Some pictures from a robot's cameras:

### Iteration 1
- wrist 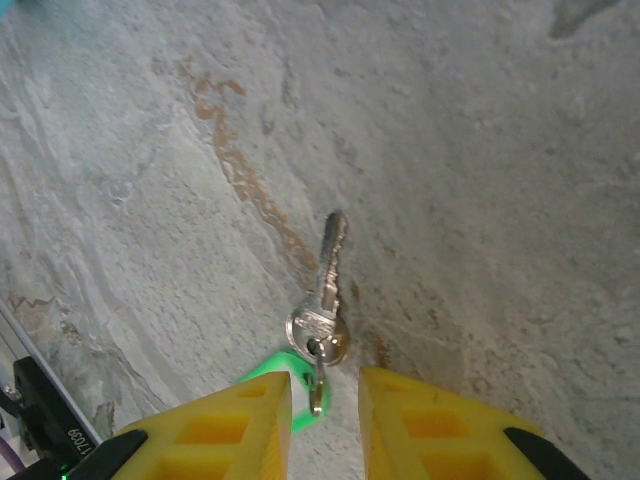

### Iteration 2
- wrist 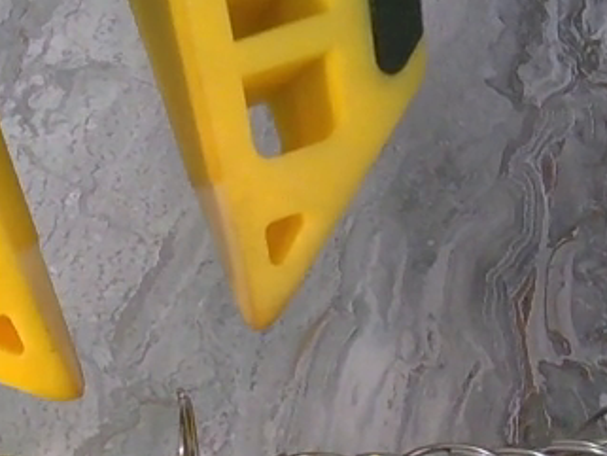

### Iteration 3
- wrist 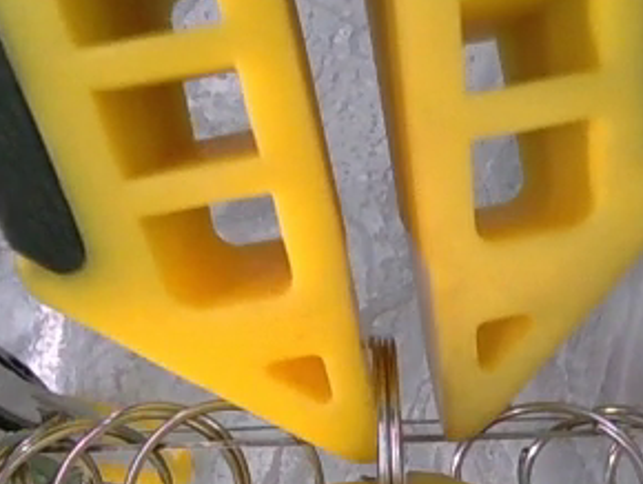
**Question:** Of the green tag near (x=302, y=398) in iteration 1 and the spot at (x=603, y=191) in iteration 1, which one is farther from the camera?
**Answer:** The green tag near (x=302, y=398) in iteration 1

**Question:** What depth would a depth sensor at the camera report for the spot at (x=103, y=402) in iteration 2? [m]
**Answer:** 0.227 meters

